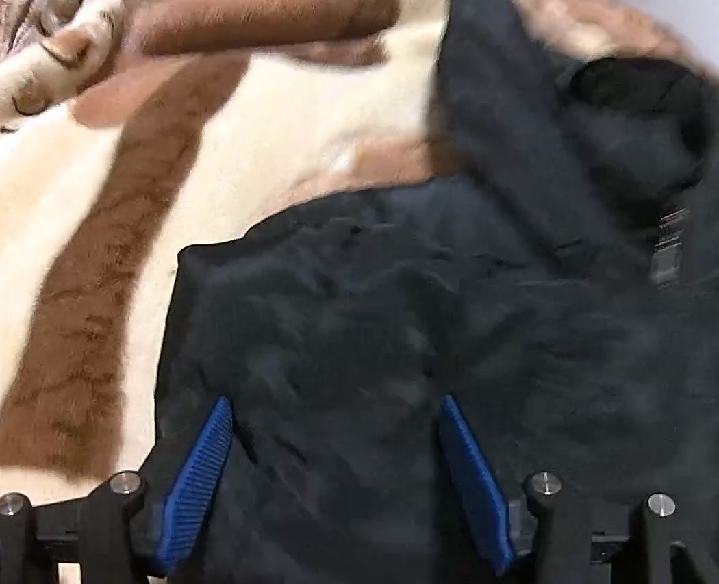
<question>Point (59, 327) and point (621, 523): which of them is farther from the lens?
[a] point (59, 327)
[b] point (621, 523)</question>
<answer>a</answer>
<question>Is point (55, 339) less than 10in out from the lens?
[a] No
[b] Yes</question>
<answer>b</answer>
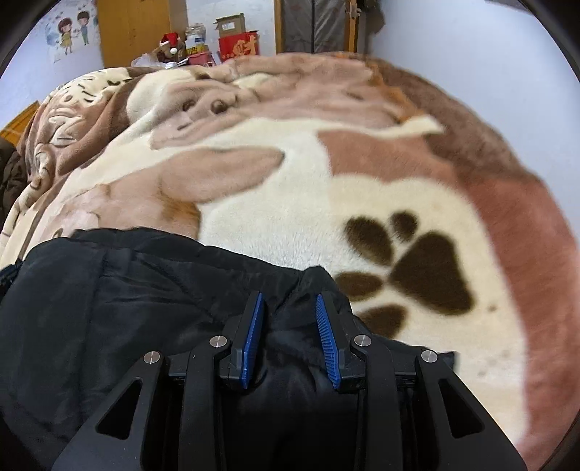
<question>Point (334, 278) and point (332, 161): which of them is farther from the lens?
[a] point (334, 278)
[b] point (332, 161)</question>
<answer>b</answer>
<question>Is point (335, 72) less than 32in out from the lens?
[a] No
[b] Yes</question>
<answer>b</answer>
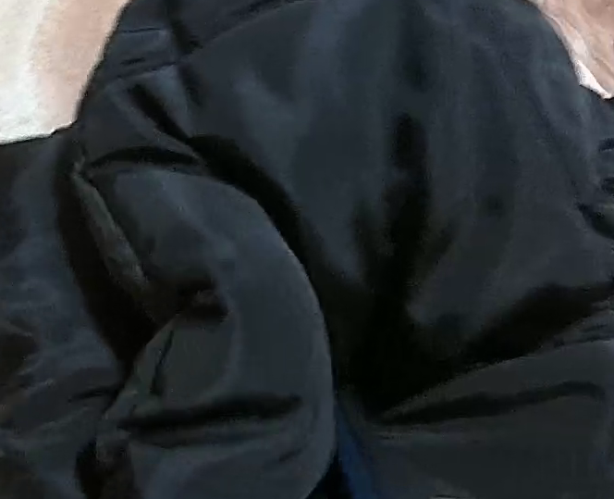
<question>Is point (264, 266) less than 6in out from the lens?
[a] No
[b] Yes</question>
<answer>b</answer>
